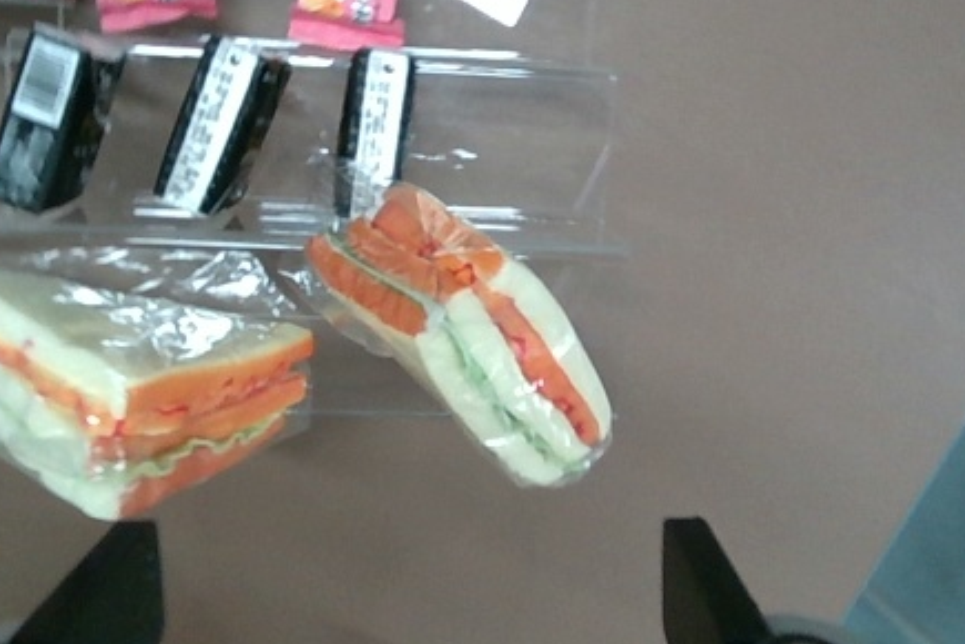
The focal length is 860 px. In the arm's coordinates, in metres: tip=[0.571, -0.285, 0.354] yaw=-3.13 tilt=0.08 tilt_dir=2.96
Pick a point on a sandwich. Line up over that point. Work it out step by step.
Sandwich: pixel (464, 331)
Spot straight below the gripper: (413, 354)
Gap right in the image ≈ 0.017 m
Gap up in the image ≈ 0.007 m
Image right, in the arm's axes = (cos(yaw), sin(yaw)) = (cos(-3.13), sin(-3.13)) = (-1.000, -0.012)
Image up, in the arm's axes = (-sin(yaw), cos(yaw)) = (0.012, -1.000)
Move = gap right × image right + gap up × image up = 0.017 × (-1.000, -0.012) + 0.007 × (0.012, -1.000) = (-0.017, -0.007) m
New position = tip + move = (0.571, -0.285) + (-0.017, -0.007) = (0.554, -0.292) m
Distance to move = √((-0.017)² + (-0.007)²) = 0.018 m
Lined up to begin with (within 0.02 m)? 0.018 < 0.02, so yes
